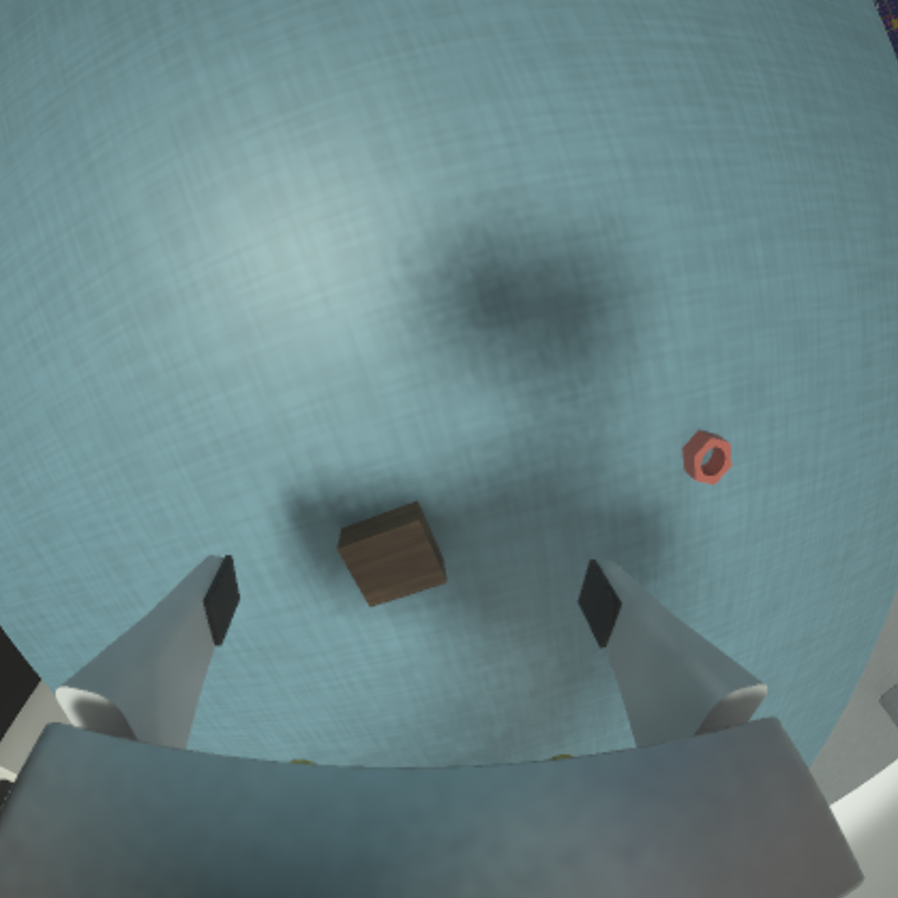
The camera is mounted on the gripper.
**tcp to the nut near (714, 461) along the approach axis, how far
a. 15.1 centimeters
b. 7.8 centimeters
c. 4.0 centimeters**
c

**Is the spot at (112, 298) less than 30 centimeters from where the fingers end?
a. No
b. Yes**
b

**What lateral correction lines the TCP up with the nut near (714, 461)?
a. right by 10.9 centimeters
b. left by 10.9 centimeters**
a

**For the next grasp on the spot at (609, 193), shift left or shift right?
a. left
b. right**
b

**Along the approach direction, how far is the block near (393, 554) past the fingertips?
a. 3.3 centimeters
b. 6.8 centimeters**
a

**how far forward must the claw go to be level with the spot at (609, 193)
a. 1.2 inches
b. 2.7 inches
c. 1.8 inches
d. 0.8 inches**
c

